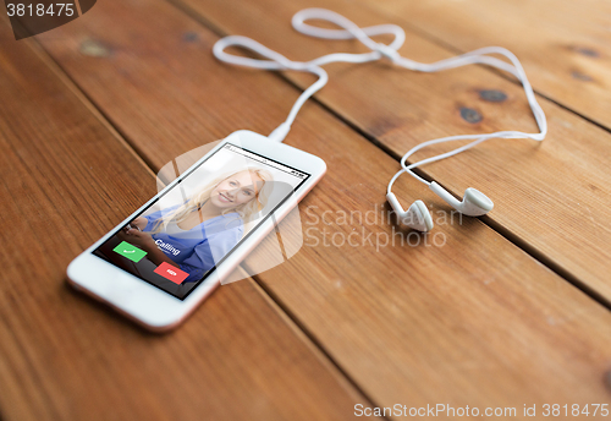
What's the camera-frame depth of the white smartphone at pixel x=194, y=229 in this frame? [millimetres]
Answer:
233 millimeters from the camera.
